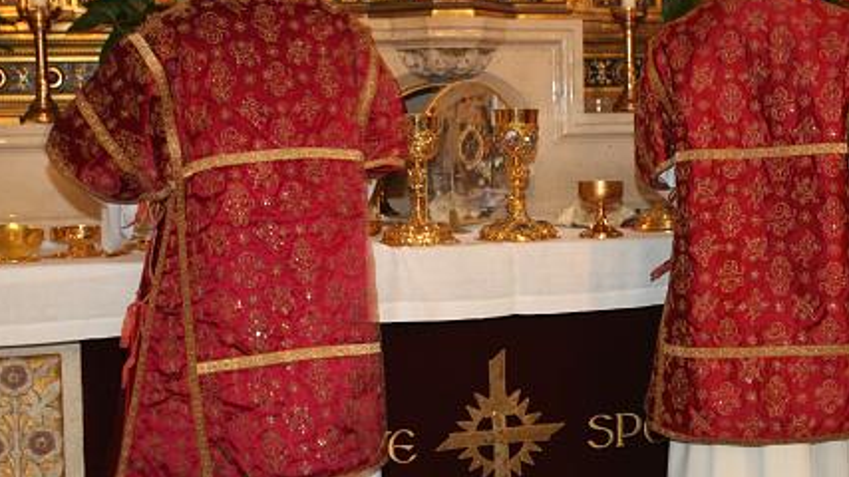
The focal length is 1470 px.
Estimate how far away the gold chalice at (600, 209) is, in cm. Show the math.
Endpoints: (599, 179), (599, 239)
True span ≈ 18.6 cm
Span in pixels = 239 - 179 = 60 px
Distance from the camera = focal length * true span / span in pixels = 1470 * 18.6 / 60 = 455.7 cm
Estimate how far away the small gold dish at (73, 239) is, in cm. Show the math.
Endpoints: (52, 240), (101, 240)
True span ≈ 14.4 cm
Span in pixels = 101 - 52 = 49 px
Distance from the camera = focal length * true span / span in pixels = 1470 * 14.4 / 49 = 432.0 cm
